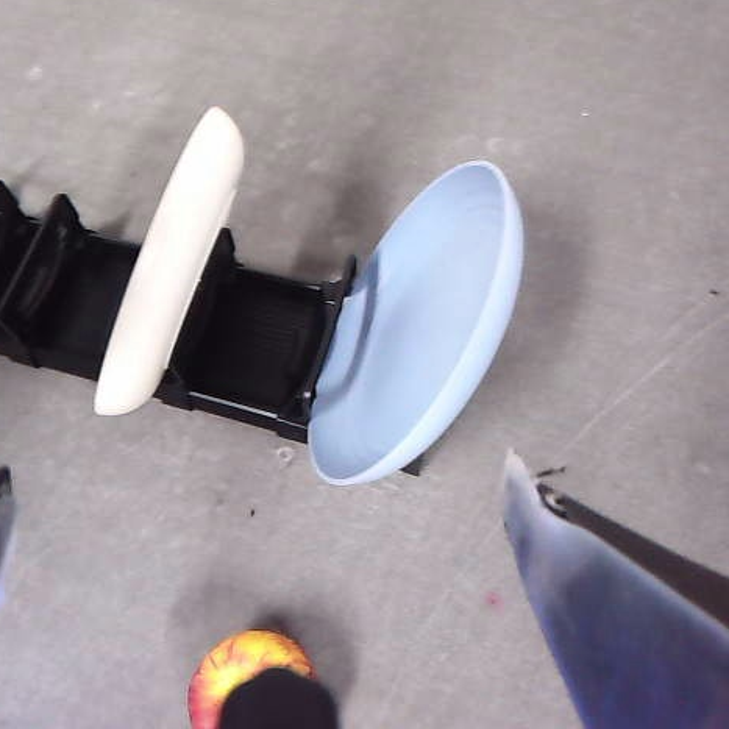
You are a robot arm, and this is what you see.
The approach depth from the fingertips to the black plate rack @ [22, 278] is about 379 mm.
In the gripper's forward direction, the gap from the tips to the blue plate @ [419, 325] measures 294 mm.
Relative to the end effector, the blue plate @ [419, 325] falls on the right.
To line up with the black plate rack @ [22, 278], the gripper must shift left.
Ignoring sideways offset, the cream-white plate @ [174, 261] is ahead of the fingertips along the tool axis by 224 mm.
